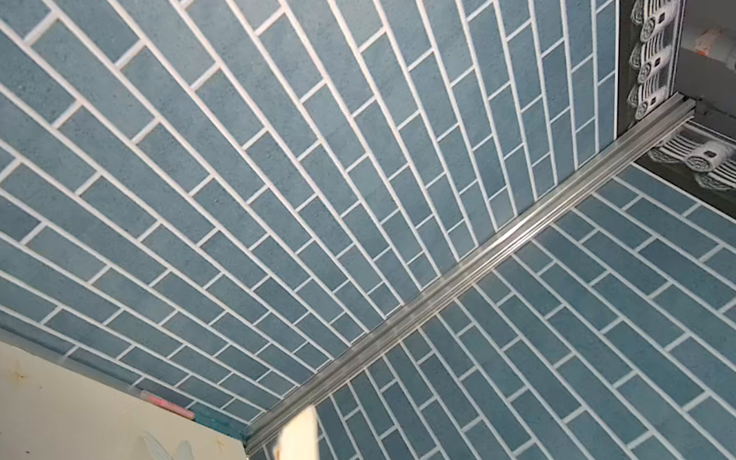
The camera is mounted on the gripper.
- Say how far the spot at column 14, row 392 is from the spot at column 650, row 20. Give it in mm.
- Roughly 931 mm
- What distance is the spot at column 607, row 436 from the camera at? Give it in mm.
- Roughly 710 mm
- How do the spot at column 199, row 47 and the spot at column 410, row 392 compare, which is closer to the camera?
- The spot at column 199, row 47
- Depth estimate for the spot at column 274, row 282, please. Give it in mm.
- Roughly 673 mm
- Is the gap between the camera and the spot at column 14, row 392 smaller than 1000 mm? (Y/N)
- Y
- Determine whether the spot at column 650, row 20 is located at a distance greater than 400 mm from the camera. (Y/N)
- Y
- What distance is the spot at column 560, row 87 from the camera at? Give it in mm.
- Roughly 735 mm
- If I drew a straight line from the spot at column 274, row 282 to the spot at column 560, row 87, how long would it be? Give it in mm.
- Roughly 491 mm
